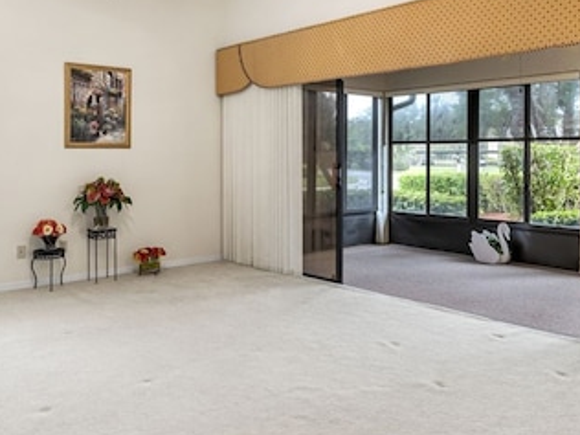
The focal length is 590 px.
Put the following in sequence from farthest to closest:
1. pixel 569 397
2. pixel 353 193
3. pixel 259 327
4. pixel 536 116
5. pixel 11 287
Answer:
pixel 353 193, pixel 536 116, pixel 11 287, pixel 259 327, pixel 569 397

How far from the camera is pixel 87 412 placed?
10.5 feet

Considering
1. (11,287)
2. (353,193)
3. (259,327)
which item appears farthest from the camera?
(353,193)

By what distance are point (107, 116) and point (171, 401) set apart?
3.92 m

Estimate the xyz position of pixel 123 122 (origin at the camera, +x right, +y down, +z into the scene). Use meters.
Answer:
(-1.81, -1.06, 6.49)

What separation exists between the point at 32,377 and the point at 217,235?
12.6ft

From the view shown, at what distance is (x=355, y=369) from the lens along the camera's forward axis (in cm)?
372

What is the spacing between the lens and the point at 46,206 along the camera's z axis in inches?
239

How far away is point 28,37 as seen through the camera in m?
5.78

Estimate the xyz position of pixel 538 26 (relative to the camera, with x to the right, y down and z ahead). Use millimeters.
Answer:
(1767, -1355, 4026)

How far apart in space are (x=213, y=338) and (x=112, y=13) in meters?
3.86

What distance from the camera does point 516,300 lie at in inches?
216

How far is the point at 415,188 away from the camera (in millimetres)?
8947

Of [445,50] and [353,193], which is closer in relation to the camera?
[445,50]

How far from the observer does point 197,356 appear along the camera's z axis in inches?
157

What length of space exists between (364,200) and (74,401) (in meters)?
6.30

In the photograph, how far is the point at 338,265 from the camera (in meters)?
6.25

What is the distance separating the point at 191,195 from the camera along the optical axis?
7111mm

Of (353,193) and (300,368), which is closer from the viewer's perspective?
(300,368)

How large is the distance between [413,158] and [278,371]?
5.90 metres

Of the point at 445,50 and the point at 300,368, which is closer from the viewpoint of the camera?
the point at 300,368

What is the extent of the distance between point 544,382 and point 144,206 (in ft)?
15.2

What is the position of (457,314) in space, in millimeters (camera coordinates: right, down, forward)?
(1401, 796, 4970)
